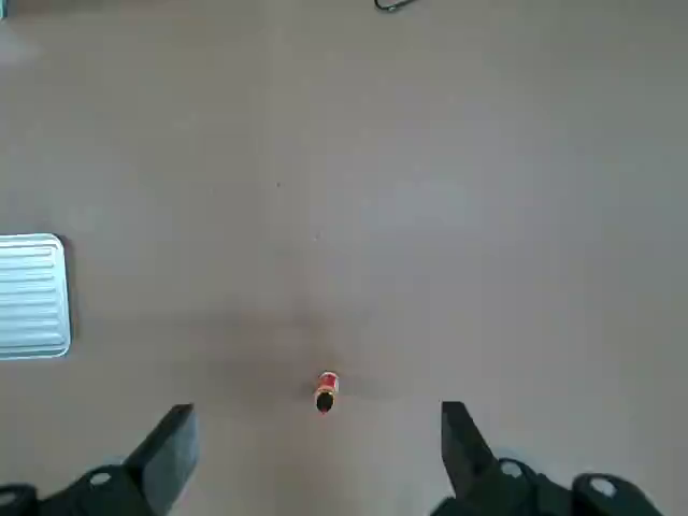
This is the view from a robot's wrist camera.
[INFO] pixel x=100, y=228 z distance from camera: 67 cm.
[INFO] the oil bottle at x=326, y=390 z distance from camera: 59 cm.
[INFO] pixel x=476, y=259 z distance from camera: 65 cm.
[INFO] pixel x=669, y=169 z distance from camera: 64 cm.
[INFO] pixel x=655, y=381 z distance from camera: 65 cm.
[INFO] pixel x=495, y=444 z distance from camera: 66 cm.
